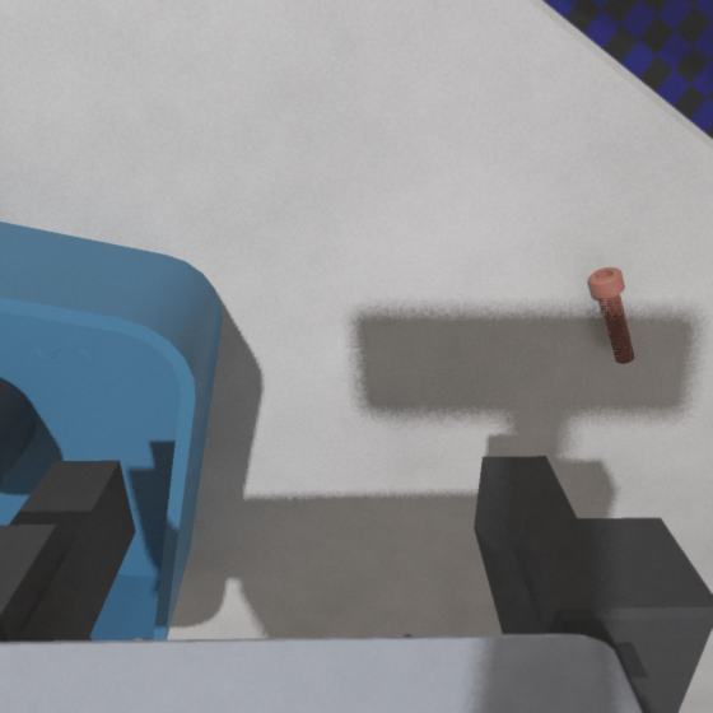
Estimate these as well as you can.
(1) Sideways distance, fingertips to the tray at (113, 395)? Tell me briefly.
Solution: 2.1 in left to line up with the tray.
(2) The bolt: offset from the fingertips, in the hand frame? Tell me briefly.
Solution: Should be 3.0 in right, 1.1 in up and 1.4 in forward.
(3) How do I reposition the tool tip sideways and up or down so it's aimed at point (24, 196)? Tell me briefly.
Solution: I'd say 2.5 in left and 2.2 in up.
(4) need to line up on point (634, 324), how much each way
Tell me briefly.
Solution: Slide 3.4 in right and 0.8 in up.
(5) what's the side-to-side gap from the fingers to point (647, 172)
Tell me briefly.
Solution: It comes to 3.2 in right.
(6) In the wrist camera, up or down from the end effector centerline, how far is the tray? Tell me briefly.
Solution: Shift 0.2 in up to line up.
